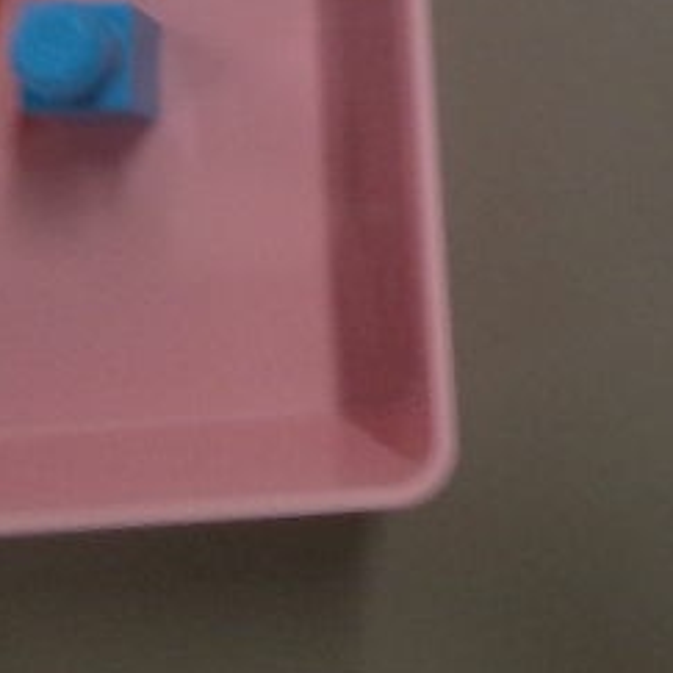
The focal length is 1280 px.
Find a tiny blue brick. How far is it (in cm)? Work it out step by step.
Position in the image: (84, 54)
Edges: (85, 1), (85, 120)
Size in pixels = 120 - 1 = 119 px
Real size ~ 3.4 cm
Depth = focal length * real size / size in pixels = 1280 * 3.4 / 119 = 36.6 cm
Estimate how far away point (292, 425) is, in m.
0.388
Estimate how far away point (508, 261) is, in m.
0.398
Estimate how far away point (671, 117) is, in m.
0.401
